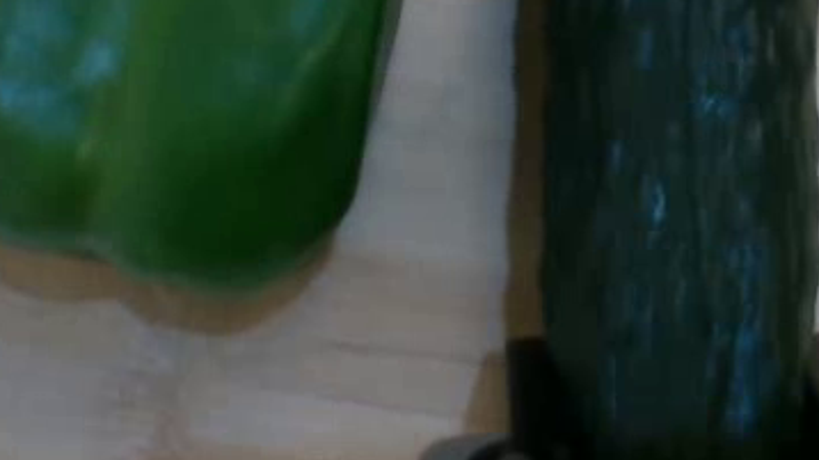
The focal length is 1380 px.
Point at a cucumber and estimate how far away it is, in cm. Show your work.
Position in the image: (680, 255)
Edge pixels: (545, 128), (817, 128)
Size in pixels = 817 - 545 = 272 px
Actual size ≈ 3.2 cm
Depth = focal length * actual size / size in pixels = 1380 * 3.2 / 272 = 16.2 cm
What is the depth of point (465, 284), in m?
0.21
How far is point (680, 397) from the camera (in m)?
0.15
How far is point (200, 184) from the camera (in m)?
0.17
